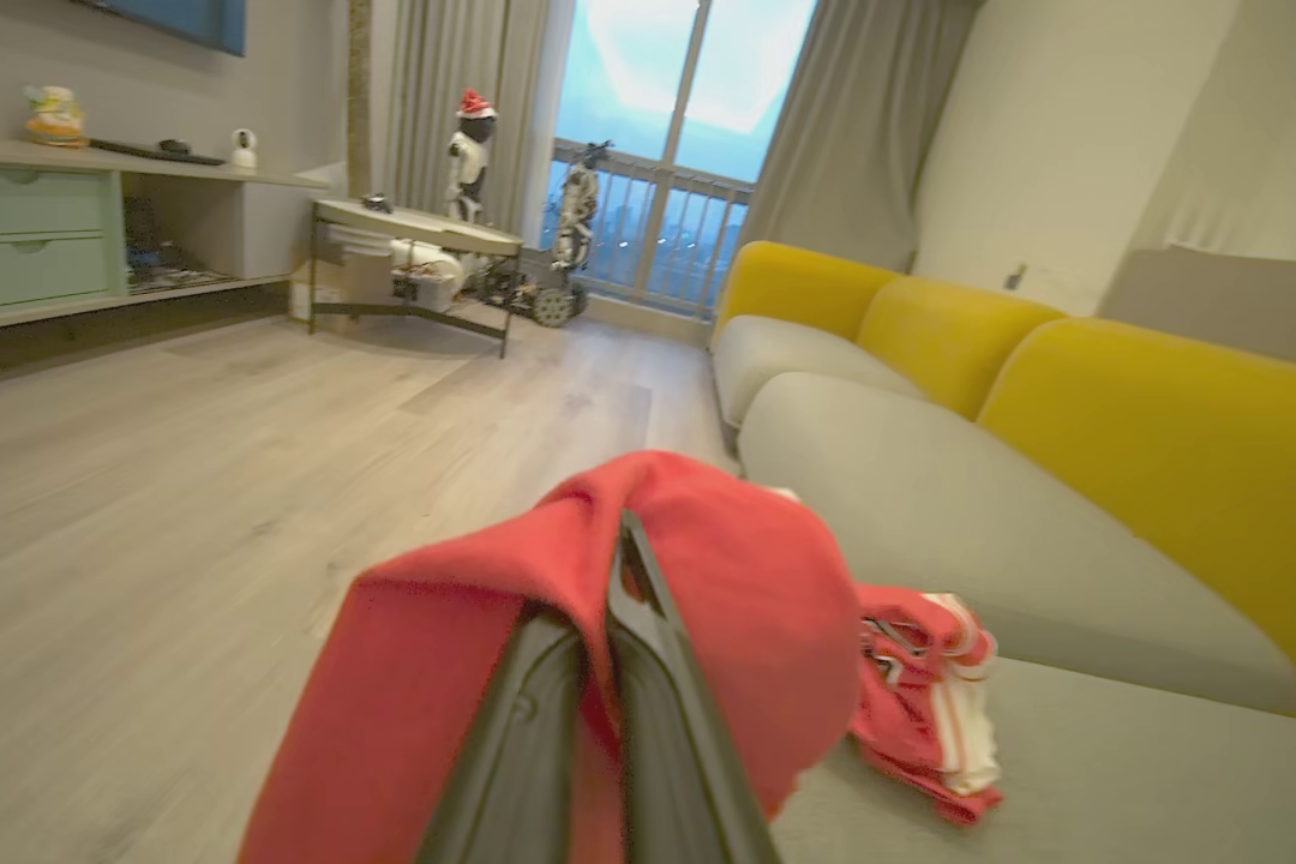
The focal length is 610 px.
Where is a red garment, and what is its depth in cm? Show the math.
Location: (923, 736)
Edges: (926, 594), (926, 793)
Apparent span = 793 − 594 = 199 px
Physical span ≈ 11.2 cm
Distance from the camera = focal length × physical span ÷ apparent span = 610 × 11.2 ÷ 199 = 34.3 cm
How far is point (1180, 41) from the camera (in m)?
1.62
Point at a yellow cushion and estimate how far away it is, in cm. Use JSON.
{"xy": [1200, 433], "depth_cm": 97.1}
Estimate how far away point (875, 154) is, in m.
3.16
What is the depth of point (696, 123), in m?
3.59
